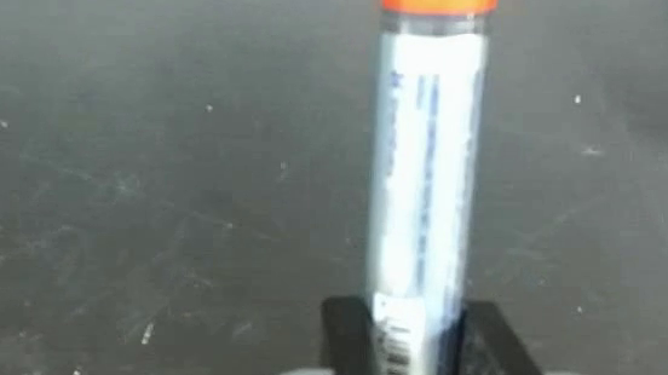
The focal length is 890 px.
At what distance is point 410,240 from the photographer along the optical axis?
155mm

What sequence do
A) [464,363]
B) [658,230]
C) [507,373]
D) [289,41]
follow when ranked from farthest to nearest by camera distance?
[658,230], [289,41], [464,363], [507,373]

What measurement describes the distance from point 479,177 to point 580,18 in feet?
0.178

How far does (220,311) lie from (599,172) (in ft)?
0.422

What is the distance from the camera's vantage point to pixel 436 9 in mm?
144

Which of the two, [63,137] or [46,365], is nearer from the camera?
[63,137]

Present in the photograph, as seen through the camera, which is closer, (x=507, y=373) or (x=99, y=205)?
(x=507, y=373)

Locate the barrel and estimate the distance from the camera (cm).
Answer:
(427, 173), 15.2 cm

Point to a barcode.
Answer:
[392,361]

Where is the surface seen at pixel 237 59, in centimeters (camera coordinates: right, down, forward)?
(-3.0, -3.9, 27.2)

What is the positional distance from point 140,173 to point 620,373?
173 mm

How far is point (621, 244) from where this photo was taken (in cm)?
29.3

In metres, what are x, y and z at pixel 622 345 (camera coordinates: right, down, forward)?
(0.096, 0.053, 0.302)

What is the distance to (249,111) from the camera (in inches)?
10.88

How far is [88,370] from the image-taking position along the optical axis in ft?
0.977

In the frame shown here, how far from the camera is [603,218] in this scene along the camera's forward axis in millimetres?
290

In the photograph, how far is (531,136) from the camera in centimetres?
28.2

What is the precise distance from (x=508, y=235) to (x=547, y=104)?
1.68 inches

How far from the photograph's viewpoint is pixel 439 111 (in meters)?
0.149
